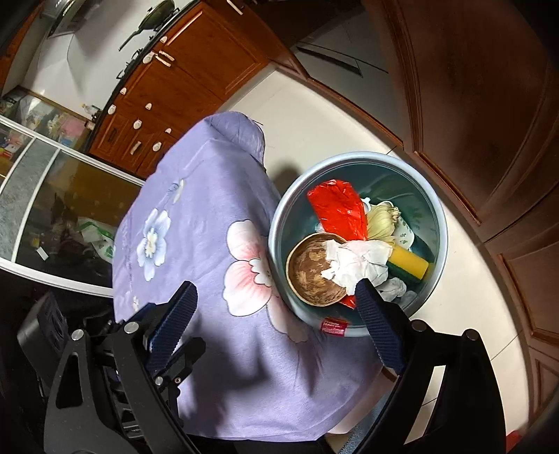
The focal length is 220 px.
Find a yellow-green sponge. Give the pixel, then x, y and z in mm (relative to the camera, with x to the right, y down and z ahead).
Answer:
[410,267], at (165, 52, 224)

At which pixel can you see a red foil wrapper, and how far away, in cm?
(341, 213), 30.5 cm

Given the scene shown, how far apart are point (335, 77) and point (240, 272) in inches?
27.23

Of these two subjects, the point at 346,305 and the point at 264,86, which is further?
the point at 264,86

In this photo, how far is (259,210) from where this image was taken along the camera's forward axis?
325mm

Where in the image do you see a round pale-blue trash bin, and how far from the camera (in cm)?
(441,224), 18.2 cm

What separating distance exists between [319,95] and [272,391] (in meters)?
1.115

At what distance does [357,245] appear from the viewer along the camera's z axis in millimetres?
267

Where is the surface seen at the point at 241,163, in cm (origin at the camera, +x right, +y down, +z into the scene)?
(-6.3, -11.2, 37.3)

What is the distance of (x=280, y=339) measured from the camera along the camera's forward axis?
19.6cm

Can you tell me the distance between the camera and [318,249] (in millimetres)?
307

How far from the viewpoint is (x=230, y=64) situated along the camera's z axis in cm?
103.1

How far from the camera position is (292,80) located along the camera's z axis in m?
1.060

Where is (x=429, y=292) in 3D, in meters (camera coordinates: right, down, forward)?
(0.158, 0.070, 0.173)

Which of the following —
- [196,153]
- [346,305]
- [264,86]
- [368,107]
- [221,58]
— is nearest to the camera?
[346,305]

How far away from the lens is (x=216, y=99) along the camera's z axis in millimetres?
1197

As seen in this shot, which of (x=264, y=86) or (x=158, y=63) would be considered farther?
(x=264, y=86)

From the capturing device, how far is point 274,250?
28.8 centimetres

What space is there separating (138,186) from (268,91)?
1.164 meters

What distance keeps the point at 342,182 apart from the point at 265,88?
1.239 meters

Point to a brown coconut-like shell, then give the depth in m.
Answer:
[313,276], 0.301 m
